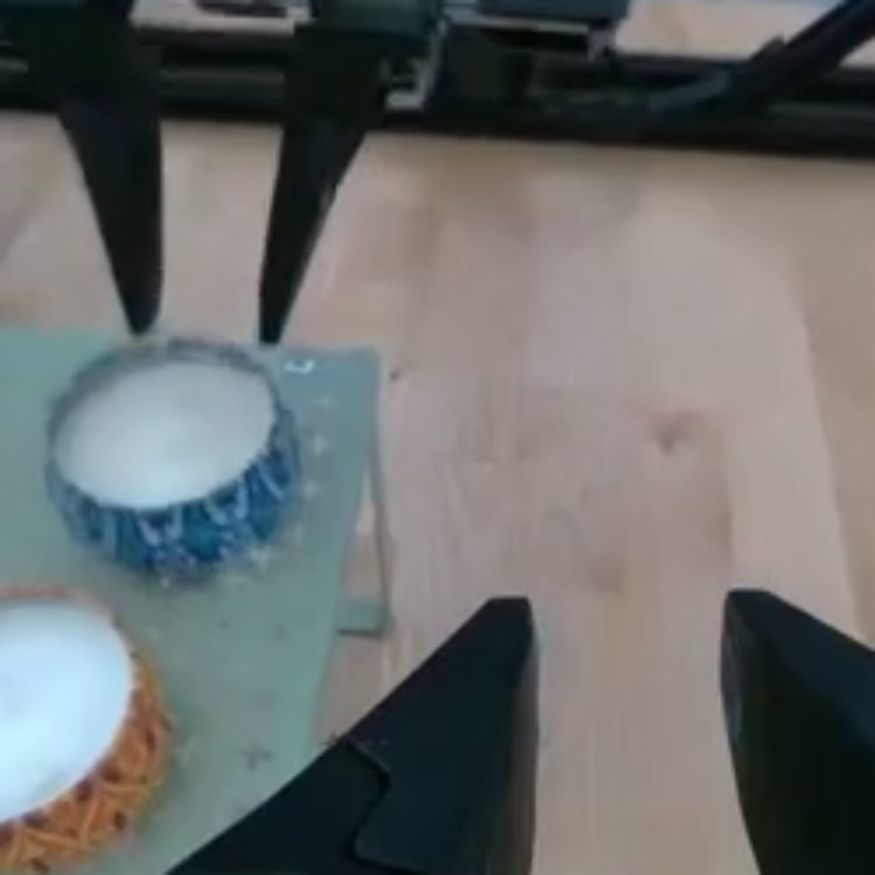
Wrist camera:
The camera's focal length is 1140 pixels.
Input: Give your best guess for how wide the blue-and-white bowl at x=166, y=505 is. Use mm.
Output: Just about 61 mm.
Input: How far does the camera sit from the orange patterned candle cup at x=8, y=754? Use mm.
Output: Looks like 227 mm.
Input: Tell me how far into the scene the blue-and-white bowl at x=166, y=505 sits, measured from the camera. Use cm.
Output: Its depth is about 26.8 cm.
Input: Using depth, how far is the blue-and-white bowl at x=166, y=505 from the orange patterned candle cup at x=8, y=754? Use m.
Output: Around 0.065 m, point to point.
